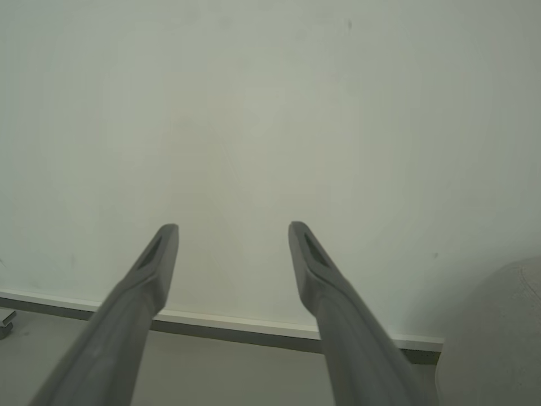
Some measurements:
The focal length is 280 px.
At which pixel can you see the skirting board, and how far away, in meters? It may not be in the frame, in which case answer 'None'.

(221,323), 0.56 m

In three-dimensional space, how far apart are point (171,314) and point (459,107)? I need it in meters. No need to be exact.

Roughly 0.62 m.

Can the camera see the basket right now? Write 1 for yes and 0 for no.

0

